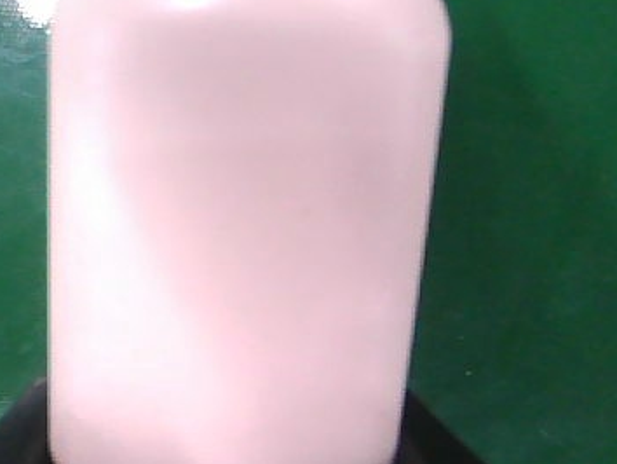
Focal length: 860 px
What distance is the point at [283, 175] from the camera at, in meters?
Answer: 0.086
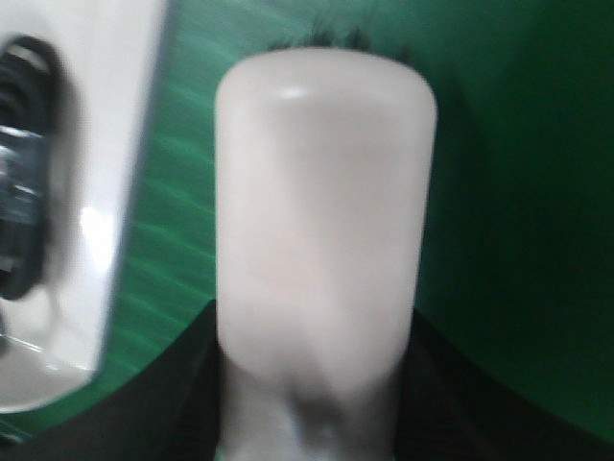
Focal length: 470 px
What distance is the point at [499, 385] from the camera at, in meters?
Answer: 0.083
